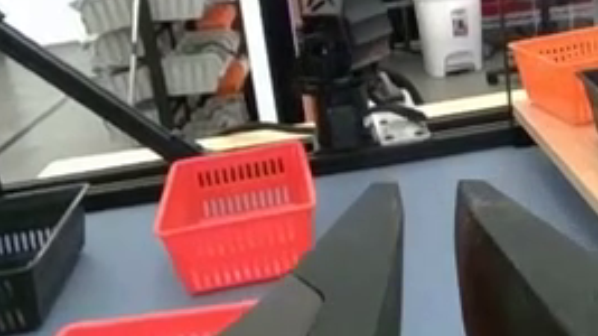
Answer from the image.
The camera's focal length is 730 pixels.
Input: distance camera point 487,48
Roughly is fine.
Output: 3.47 m
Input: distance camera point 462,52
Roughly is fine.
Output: 3.42 m
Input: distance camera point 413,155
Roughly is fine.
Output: 0.68 m
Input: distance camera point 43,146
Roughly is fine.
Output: 3.54 m
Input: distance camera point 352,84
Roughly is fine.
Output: 0.69 m
